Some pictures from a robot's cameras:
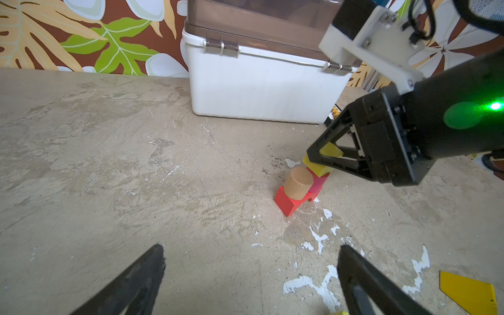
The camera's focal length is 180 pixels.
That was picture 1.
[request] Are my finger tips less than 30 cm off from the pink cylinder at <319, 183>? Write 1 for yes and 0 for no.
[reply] 1
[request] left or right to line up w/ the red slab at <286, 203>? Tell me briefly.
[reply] Right, as far as I can tell.
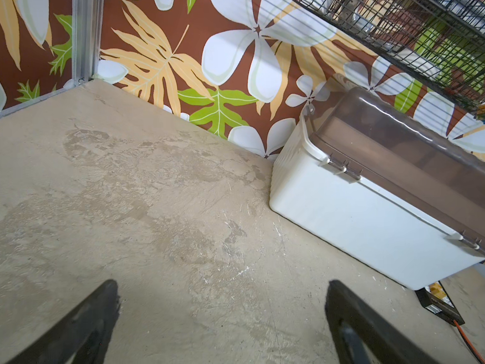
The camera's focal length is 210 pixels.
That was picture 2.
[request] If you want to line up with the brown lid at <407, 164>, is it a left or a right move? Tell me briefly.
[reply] Right.
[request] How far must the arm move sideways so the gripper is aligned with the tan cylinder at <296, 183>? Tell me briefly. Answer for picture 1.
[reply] Roughly 5.7 cm right.
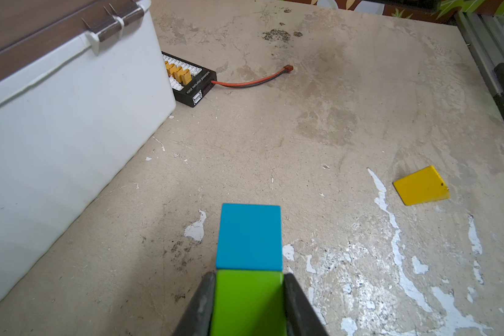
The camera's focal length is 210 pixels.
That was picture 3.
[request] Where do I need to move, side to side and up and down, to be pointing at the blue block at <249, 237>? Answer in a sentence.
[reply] Move 0.1 cm right and 1.7 cm up.
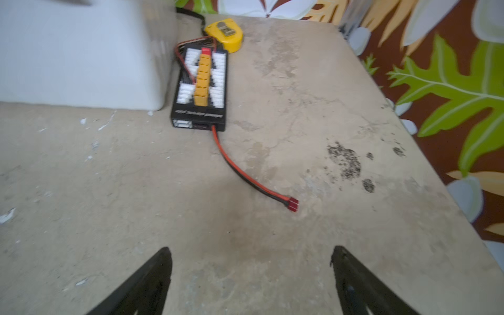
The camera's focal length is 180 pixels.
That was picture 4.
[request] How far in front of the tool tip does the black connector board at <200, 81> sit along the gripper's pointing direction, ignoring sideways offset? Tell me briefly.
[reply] Around 19.3 cm forward.
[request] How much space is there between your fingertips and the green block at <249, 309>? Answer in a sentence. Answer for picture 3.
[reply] The fingertips are 1.3 cm from the green block at <249, 309>.
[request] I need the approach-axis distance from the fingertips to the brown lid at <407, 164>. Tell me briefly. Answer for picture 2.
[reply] Something like 19.9 cm.
